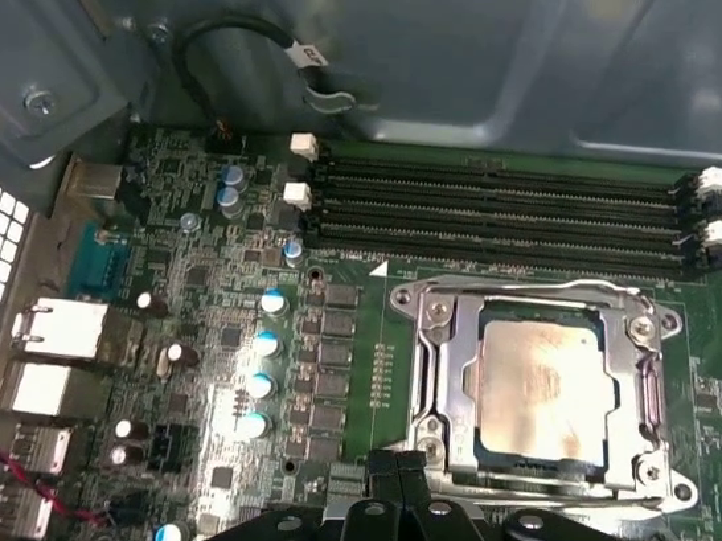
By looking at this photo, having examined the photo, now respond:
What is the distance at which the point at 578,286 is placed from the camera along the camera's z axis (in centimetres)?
18.5

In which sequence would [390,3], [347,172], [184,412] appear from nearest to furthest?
[390,3], [184,412], [347,172]

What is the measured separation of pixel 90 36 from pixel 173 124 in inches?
2.90

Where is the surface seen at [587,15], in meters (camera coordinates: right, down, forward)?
(0.062, -0.070, 0.142)

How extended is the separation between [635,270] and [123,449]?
0.18 meters

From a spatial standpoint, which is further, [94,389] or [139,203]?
[139,203]

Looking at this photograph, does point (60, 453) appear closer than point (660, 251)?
Yes

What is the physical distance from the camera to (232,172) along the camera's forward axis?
0.639 feet

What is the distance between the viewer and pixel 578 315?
0.593 ft

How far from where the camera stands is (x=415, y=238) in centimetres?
19.2

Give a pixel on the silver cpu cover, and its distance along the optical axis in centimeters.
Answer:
(454, 388), 17.1 centimeters

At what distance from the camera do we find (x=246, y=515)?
0.17m

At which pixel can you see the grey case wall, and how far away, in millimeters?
(474, 42), 160 millimeters

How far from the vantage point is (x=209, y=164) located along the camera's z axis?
0.675 feet

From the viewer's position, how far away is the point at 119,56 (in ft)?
0.49

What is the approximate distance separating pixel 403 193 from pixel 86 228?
0.11 m

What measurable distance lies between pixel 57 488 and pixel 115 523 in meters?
0.02

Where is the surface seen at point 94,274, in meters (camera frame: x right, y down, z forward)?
(-0.093, 0.001, 0.182)

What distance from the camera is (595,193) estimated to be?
7.73 inches
